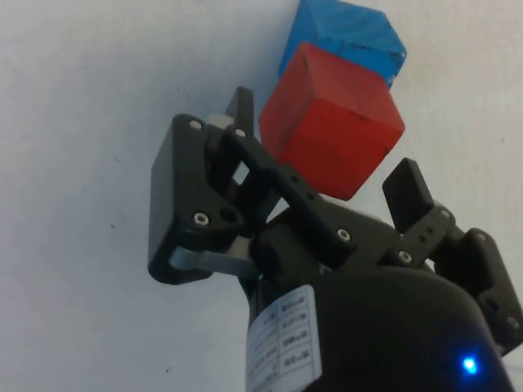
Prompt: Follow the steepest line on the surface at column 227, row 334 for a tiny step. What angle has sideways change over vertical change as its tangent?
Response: approximately 90°

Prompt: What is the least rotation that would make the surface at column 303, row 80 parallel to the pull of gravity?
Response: approximately 4°

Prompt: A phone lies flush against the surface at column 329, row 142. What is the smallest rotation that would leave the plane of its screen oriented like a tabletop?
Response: approximately 6°

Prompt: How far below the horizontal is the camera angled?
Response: approximately 45°

